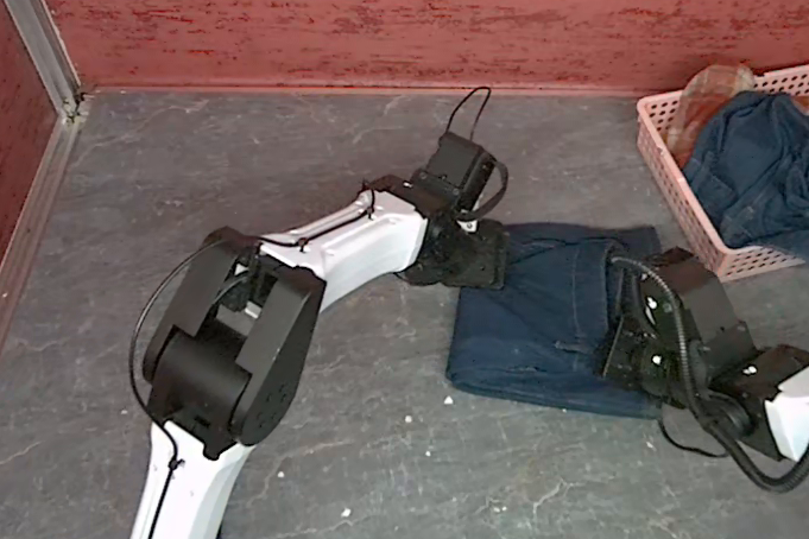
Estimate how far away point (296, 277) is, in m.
0.583
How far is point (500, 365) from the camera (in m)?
0.935
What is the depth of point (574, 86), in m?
1.272
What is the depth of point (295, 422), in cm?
92.3
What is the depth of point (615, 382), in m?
0.809
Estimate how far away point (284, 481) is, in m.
0.881
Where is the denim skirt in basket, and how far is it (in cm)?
(771, 171), 104.0 cm
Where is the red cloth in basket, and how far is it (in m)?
(714, 82), 1.110 m
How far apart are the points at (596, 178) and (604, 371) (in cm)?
38.8
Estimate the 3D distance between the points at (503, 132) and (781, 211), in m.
0.379
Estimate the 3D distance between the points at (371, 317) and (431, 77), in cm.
40.1
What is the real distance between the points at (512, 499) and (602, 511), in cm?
9.2
